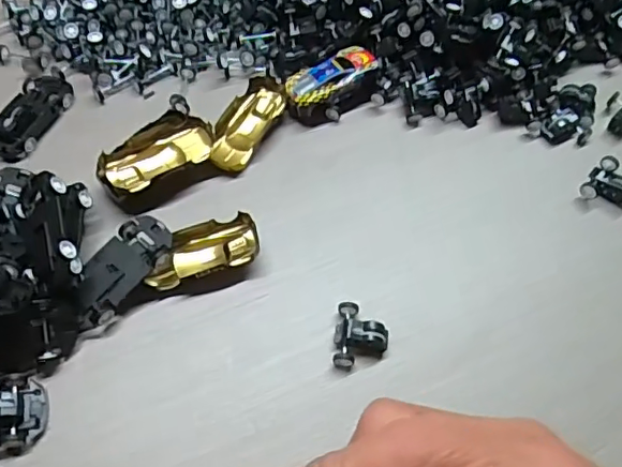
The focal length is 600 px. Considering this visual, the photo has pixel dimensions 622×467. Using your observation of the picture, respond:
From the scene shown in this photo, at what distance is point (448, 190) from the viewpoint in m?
0.36

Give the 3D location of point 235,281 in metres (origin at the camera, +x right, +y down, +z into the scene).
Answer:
(-0.040, 0.025, 0.319)

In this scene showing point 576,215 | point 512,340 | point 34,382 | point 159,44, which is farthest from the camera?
point 159,44

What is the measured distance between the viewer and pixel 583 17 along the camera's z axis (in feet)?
1.41

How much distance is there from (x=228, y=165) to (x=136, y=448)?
0.16m

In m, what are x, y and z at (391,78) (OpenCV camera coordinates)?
(0.053, -0.102, 0.394)

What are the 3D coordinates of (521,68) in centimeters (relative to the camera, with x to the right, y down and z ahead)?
(14.0, -11.0, 39.7)

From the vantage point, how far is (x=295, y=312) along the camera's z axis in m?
0.31

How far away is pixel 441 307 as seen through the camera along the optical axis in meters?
0.32

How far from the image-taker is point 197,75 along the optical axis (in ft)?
1.30

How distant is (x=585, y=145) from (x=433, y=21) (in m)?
0.13

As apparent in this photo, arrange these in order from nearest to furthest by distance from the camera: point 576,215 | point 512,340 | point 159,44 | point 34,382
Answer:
point 34,382 → point 512,340 → point 576,215 → point 159,44

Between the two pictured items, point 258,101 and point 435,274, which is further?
point 258,101

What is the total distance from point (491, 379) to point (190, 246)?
0.17 m

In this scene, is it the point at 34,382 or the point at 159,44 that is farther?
the point at 159,44

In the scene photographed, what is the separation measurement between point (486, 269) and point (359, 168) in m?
0.09

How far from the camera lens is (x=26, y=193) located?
309 mm

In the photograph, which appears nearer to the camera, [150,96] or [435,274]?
[435,274]

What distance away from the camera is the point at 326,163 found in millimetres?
362

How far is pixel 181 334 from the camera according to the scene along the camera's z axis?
302 millimetres

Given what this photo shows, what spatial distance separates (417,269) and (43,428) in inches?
7.89

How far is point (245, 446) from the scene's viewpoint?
0.28 metres

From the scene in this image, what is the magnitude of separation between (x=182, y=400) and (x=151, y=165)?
0.14 meters
